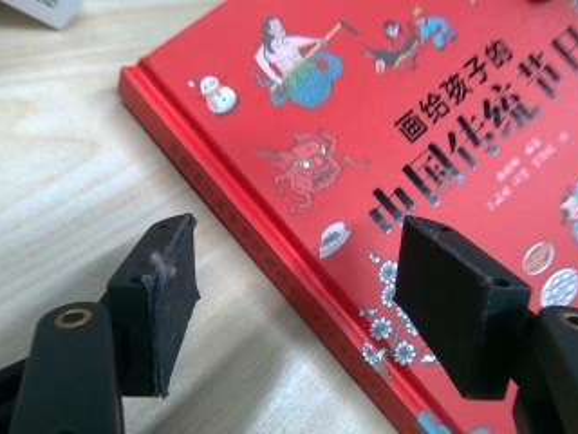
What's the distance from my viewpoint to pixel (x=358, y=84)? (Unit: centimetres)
That's 14.1cm.
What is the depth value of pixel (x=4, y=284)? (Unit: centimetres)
Approximately 9.0cm.
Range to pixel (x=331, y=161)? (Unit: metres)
Estimated at 0.137m.
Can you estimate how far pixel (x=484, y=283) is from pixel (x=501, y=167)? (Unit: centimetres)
9.1cm
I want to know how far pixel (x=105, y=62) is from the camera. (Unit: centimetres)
I'd say 13.8cm.
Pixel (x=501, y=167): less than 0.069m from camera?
No.
